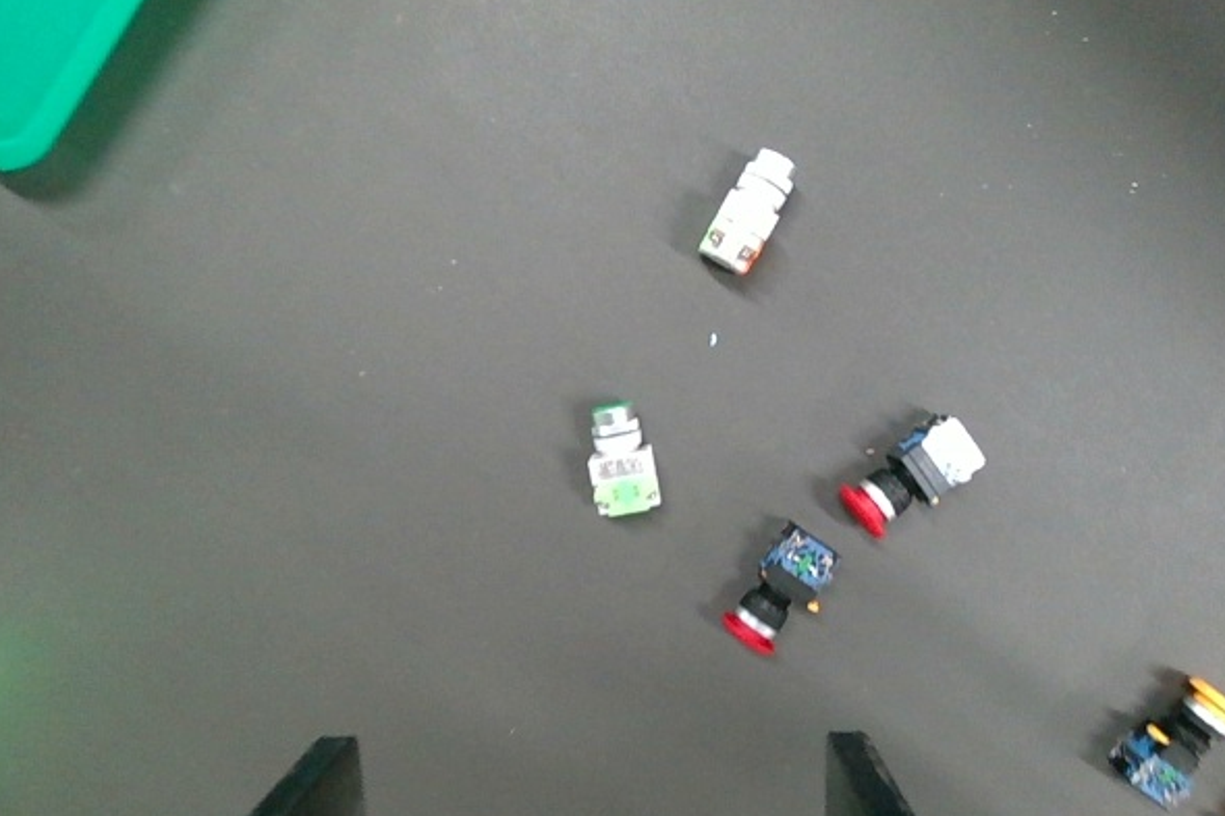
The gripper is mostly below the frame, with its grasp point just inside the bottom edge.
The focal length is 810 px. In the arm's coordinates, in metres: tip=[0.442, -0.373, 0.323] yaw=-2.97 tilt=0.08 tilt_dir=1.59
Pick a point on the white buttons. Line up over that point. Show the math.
White buttons: at (623, 461)
Where the gripper would land: (636, 505)
Gap right in the picture ≈ -0.007 m
Gap up in the picture ≈ 0.026 m
Picture right, in the arm's axes = (cos(yaw), sin(yaw)) = (cos(-2.97), sin(-2.97)) = (-0.985, -0.171)
Picture up, in the arm's axes = (-sin(yaw), cos(yaw)) = (0.171, -0.985)
Move = gap right · picture right + gap up · picture up = -0.007 · (-0.985, -0.171) + 0.026 · (0.171, -0.985) = (0.011, -0.024) m
New position = tip + move = (0.442, -0.373) + (0.011, -0.024) = (0.453, -0.397) m
Length of the move = √(0.011² + (-0.024)²) = 0.026 m
Lined up already (within 0.02 m)? 0.026 ≥ 0.02, so no
